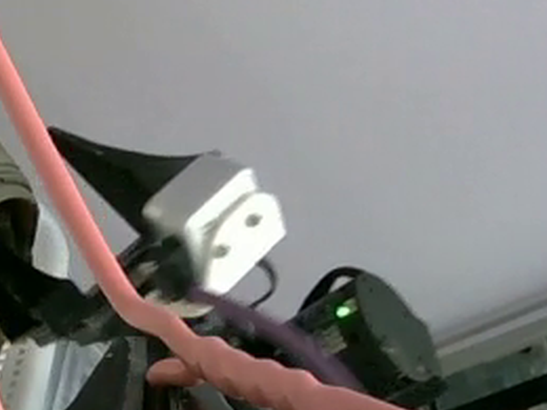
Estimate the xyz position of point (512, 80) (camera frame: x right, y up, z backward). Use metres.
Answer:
(0.192, 0.100, -0.717)

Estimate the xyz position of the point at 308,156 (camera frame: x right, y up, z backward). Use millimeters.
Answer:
(28, 42, -746)

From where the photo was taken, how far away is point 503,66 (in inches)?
27.84

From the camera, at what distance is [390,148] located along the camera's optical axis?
0.75m

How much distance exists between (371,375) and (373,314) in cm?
2.7

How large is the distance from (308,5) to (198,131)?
0.14 meters

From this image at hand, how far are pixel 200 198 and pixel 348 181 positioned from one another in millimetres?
441

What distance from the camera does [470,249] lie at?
83.2 cm

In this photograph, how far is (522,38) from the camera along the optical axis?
694 millimetres

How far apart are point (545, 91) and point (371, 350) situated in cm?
43.6

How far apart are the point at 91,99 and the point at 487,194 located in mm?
369

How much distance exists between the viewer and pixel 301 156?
2.445 feet

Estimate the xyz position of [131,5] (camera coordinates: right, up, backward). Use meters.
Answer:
(-0.112, 0.156, -0.643)

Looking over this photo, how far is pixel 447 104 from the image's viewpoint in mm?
726

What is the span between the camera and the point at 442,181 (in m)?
0.78

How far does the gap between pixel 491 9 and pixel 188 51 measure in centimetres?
23.7

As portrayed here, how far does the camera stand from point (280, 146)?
0.74 meters

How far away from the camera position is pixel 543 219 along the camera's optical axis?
2.676ft
